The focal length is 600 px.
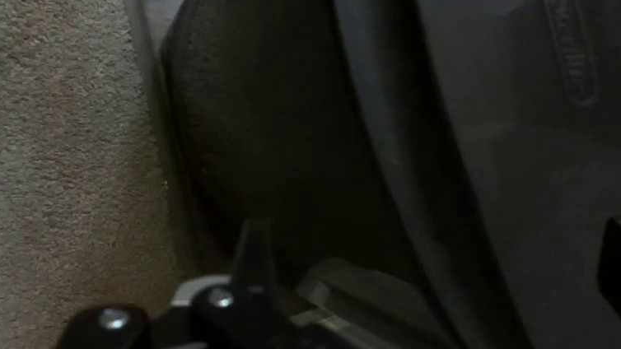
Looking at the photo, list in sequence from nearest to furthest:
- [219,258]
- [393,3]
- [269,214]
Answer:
[393,3]
[269,214]
[219,258]

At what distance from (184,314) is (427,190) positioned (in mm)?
113

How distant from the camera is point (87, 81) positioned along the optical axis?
71.7cm

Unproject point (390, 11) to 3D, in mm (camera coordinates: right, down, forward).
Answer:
(27, -54, 202)

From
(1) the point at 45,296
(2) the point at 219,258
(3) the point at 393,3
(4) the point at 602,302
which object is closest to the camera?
(3) the point at 393,3

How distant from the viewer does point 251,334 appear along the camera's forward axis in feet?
0.335

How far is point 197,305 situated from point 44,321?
0.653 m

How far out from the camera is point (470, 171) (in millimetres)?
204

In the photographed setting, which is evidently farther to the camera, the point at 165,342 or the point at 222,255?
the point at 222,255

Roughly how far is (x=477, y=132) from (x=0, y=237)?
2.031ft

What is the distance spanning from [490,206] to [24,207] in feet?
2.007

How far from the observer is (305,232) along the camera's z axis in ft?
1.384

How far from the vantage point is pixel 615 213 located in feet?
0.760

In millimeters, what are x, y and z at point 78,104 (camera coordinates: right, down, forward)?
(-269, -82, 712)

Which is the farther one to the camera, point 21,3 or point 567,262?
point 21,3

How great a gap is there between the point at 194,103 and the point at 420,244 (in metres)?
0.424

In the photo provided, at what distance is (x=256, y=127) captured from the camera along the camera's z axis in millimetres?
414

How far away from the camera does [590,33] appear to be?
227 mm

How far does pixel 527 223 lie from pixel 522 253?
0.035 feet

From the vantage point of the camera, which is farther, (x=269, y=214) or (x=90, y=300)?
(x=90, y=300)

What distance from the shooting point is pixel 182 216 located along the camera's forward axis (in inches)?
29.76

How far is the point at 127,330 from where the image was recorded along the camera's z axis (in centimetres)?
10.4

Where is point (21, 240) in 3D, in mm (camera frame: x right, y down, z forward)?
(-321, 74, 681)
